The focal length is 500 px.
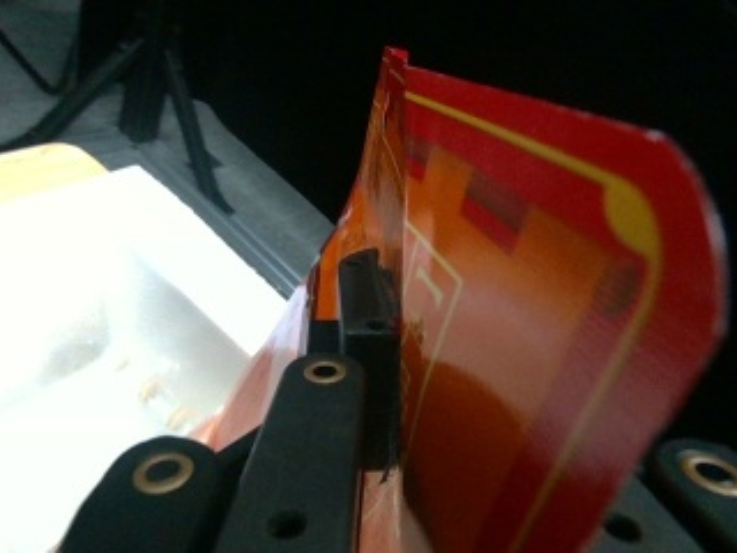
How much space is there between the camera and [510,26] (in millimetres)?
916

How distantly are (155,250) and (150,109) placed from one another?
1126 millimetres

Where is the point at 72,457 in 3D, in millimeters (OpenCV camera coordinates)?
(-159, 97, 255)

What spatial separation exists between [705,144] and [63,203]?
0.906 m

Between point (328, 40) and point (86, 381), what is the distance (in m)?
1.037

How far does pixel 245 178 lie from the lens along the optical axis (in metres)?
1.506

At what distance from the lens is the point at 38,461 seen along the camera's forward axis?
24.6 cm

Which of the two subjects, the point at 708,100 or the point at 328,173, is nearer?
the point at 708,100

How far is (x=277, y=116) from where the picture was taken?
1292mm

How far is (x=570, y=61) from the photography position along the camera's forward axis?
883 millimetres

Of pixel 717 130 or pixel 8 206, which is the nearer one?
pixel 8 206

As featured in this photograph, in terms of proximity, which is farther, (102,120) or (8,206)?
(102,120)

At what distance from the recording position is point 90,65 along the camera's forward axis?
1202 millimetres

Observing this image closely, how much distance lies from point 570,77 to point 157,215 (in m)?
0.780

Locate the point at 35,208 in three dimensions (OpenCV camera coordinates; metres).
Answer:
(-0.242, -0.049, 0.344)

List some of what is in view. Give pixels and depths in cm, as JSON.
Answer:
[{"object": "tray", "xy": [44, 346], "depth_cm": 26.8}]

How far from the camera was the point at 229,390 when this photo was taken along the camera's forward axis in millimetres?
250

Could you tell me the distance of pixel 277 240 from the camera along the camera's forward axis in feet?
4.519
